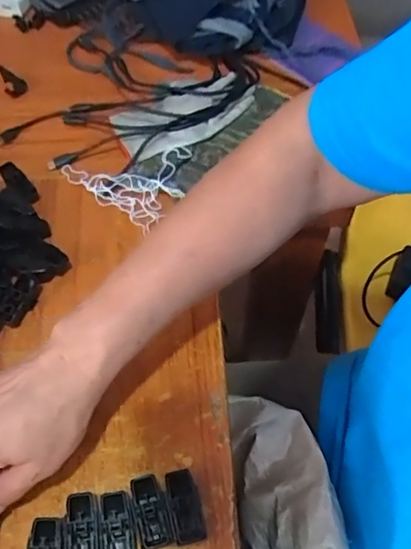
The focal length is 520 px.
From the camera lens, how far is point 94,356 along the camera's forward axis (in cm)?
32.1

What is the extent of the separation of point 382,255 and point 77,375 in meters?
0.673

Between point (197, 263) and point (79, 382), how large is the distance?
0.109 meters

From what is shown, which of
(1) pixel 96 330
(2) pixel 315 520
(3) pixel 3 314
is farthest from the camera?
(3) pixel 3 314

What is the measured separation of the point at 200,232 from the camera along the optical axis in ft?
1.169

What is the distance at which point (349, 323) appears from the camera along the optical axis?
0.807 meters

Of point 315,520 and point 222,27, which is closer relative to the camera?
point 315,520

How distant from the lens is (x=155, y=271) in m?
0.344

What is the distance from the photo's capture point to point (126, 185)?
52.8 cm

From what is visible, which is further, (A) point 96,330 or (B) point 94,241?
(B) point 94,241

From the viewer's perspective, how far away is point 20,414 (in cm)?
30.1

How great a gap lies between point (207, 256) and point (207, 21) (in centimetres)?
42.8

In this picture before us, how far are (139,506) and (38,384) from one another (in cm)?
11.0

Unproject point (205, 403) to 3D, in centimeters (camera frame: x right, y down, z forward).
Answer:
(0.0, 10.5, 40.1)

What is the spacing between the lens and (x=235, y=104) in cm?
59.2

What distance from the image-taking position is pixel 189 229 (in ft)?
1.180

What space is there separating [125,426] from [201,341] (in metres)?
0.097

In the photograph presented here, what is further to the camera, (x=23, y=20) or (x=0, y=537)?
(x=23, y=20)

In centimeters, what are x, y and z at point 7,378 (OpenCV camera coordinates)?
(-12.9, 6.9, 32.7)

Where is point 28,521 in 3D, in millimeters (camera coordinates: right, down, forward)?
(-126, 176, 340)

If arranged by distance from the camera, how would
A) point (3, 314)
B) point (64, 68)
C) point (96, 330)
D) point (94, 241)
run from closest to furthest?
point (96, 330) < point (3, 314) < point (94, 241) < point (64, 68)

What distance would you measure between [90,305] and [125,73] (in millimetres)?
422

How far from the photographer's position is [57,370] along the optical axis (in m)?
0.318
